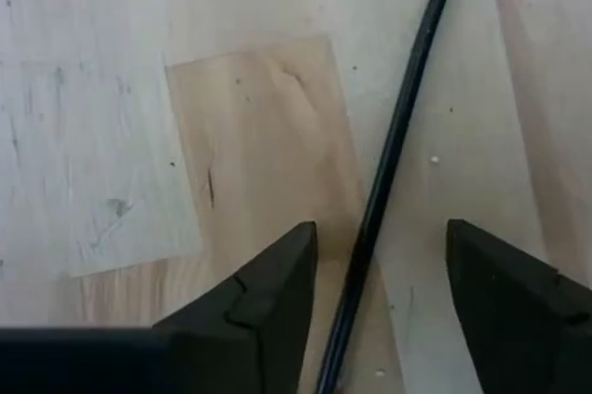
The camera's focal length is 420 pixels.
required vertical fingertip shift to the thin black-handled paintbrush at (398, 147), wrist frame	Up by 2.4 cm.
